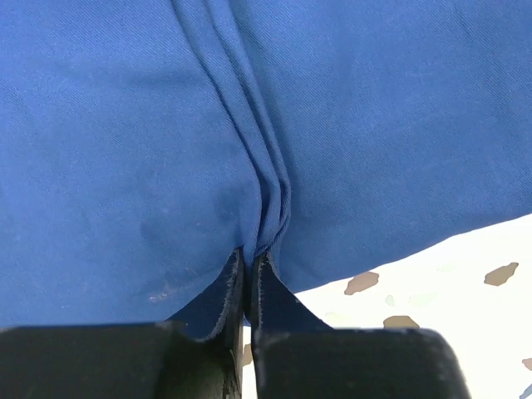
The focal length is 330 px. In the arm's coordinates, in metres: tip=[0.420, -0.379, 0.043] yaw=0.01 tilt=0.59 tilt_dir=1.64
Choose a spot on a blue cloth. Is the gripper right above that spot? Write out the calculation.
Blue cloth: pixel (125, 125)
Going straight down, the gripper lands at: (256, 241)
Error right in the picture ≈ -0.058 m
Error up in the picture ≈ 0.058 m
Picture right, in the arm's axes = (cos(yaw), sin(yaw)) = (cos(0.01), sin(0.01)) = (1.000, 0.010)
Picture up, in the arm's axes = (-sin(yaw), cos(yaw)) = (-0.010, 1.000)
Move = error right * picture right + error up * picture up = -0.058 * (1.000, 0.010) + 0.058 * (-0.010, 1.000) = (-0.059, 0.057) m
New position = tip + move = (0.420, -0.379) + (-0.059, 0.057) = (0.361, -0.322) m
Length of the move = sqrt((-0.059)^2 + 0.057^2) = 0.082 m
Lined up (within 0.02 m)? 0.082 >= 0.02, so no
